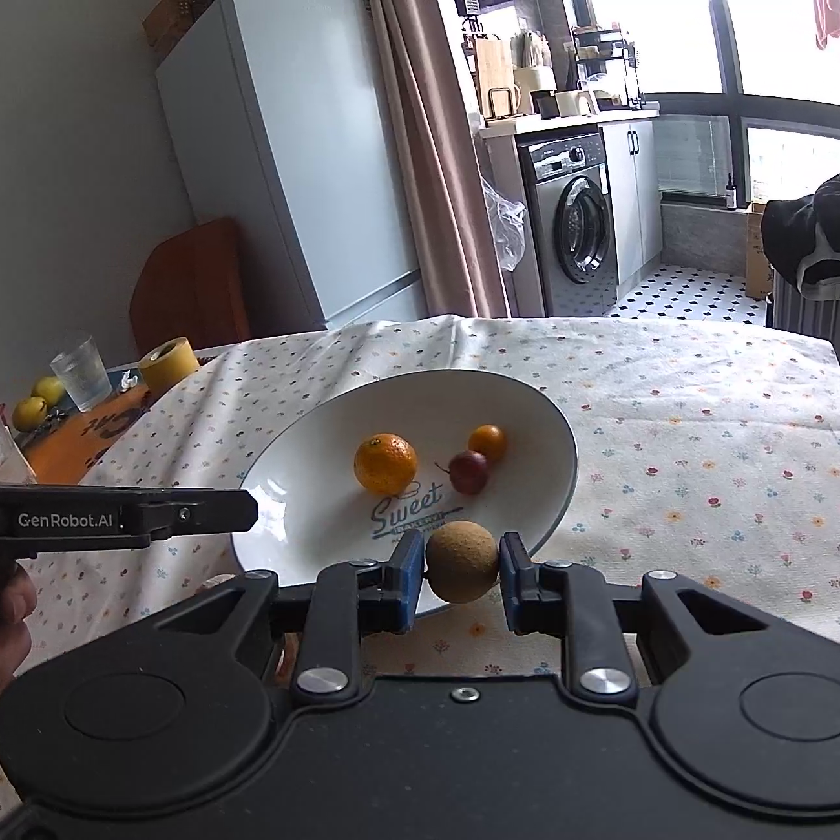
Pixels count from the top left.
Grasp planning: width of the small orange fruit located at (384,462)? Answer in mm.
39 mm

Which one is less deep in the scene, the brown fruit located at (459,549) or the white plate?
the brown fruit

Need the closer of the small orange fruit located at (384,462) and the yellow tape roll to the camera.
the small orange fruit

